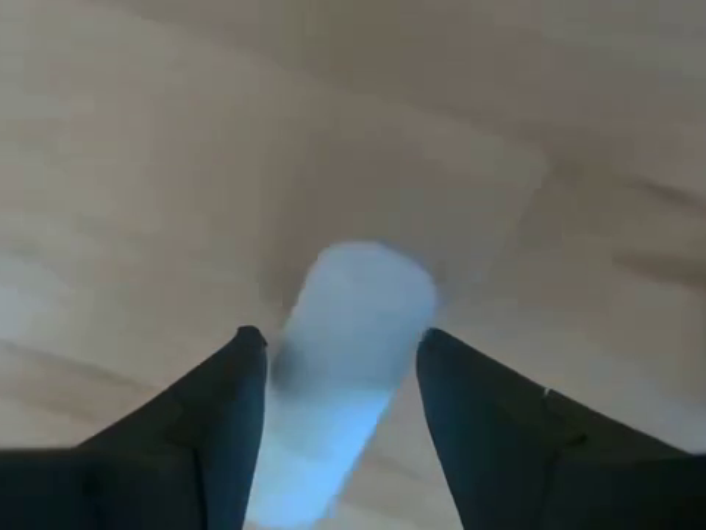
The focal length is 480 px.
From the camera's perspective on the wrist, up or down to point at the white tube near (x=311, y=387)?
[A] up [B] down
[B]
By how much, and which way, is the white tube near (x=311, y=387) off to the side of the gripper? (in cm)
left: 0.9 cm
